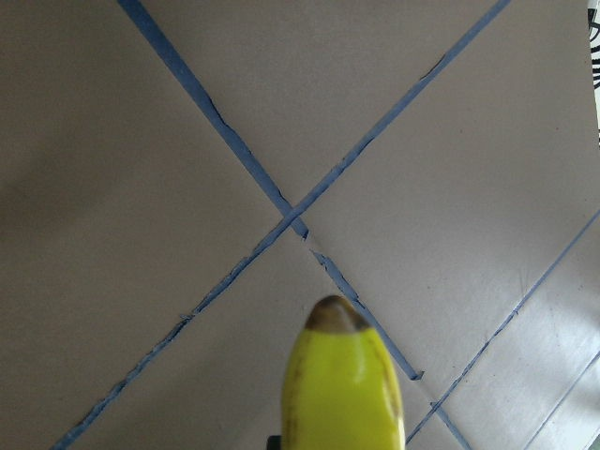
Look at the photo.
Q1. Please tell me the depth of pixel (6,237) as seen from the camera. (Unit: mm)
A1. 242

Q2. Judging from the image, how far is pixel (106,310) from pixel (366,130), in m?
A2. 0.236

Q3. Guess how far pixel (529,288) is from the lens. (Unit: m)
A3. 0.614

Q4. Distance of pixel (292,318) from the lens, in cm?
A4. 38.4

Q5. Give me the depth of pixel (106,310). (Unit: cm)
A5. 28.8

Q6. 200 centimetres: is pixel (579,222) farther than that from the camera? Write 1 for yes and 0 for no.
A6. 0

